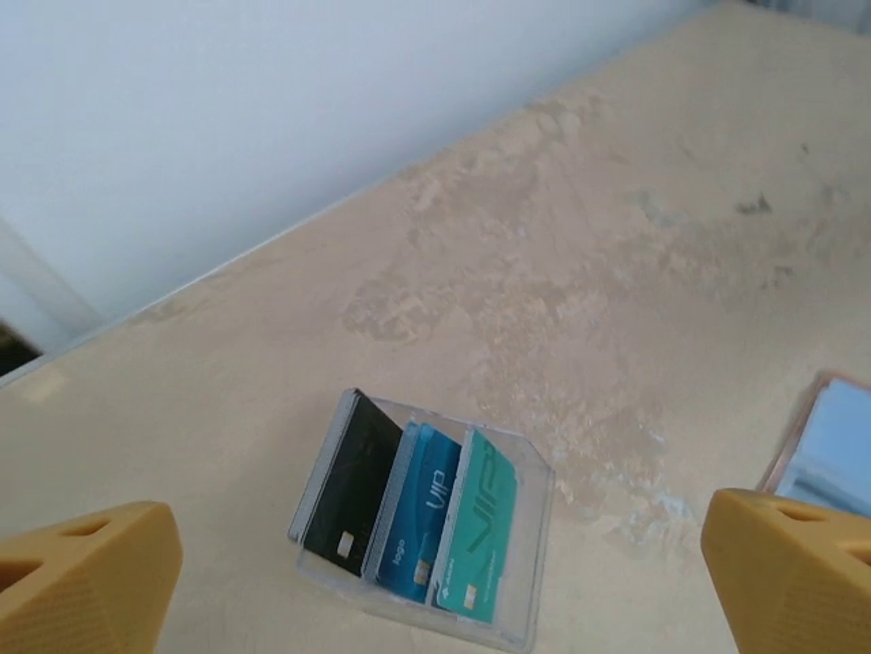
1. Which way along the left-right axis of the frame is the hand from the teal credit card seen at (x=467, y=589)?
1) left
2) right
1
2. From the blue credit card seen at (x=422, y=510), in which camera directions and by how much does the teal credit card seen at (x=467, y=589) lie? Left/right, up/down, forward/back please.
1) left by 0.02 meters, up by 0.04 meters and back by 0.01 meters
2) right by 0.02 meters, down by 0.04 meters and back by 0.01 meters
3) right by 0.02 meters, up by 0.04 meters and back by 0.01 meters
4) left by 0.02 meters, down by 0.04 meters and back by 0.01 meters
2
